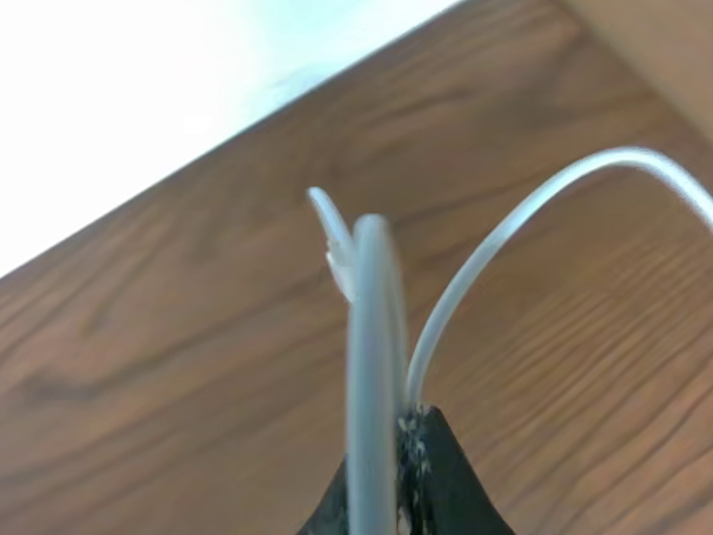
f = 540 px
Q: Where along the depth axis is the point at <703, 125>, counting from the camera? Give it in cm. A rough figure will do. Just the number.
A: 30
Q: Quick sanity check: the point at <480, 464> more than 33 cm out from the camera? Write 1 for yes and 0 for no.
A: 0
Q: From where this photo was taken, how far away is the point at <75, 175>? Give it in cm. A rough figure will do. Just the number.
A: 29
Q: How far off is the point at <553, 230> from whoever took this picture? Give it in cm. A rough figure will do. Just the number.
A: 29
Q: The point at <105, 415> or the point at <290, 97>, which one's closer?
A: point at <105, 415>
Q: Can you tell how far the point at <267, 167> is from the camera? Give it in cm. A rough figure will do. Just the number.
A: 33
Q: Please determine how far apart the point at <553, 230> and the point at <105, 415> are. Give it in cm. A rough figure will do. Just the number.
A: 26
